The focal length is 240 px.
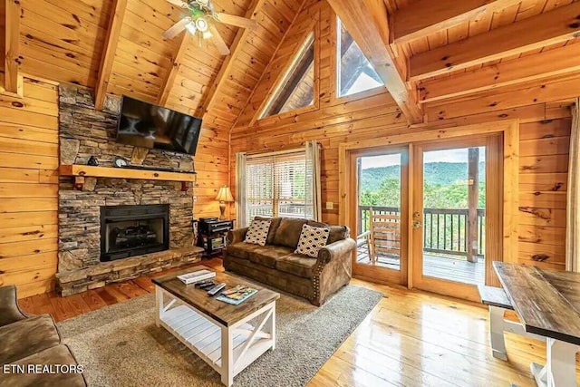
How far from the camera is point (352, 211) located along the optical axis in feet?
12.5

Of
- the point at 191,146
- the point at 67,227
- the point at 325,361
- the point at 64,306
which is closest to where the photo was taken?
the point at 325,361

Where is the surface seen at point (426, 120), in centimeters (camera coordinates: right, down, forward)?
(182, -97, 313)

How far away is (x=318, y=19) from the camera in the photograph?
416 cm

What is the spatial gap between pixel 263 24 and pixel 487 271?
501cm

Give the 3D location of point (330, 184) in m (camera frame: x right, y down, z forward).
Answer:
(0.70, -0.16, 4.05)

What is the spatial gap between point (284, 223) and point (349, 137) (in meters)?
1.78

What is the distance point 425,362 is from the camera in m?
1.89

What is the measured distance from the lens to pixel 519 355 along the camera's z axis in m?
1.97

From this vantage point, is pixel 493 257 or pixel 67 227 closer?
pixel 493 257

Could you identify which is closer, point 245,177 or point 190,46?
point 190,46

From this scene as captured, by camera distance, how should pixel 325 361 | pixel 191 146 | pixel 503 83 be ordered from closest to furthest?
pixel 325 361, pixel 503 83, pixel 191 146

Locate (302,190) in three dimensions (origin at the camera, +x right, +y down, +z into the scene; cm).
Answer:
(23, -5, 439)

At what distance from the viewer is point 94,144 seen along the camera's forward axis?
3619 mm

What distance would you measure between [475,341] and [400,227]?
1.53 meters

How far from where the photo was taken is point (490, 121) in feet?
8.93

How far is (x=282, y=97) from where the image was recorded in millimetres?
4801

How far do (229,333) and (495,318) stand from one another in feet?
7.27

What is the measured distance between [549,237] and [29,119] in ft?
20.8

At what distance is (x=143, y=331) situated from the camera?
2252 millimetres

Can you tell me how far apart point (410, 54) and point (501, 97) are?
57.2 inches

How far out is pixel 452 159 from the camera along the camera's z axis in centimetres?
303

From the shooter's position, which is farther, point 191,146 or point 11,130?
point 191,146
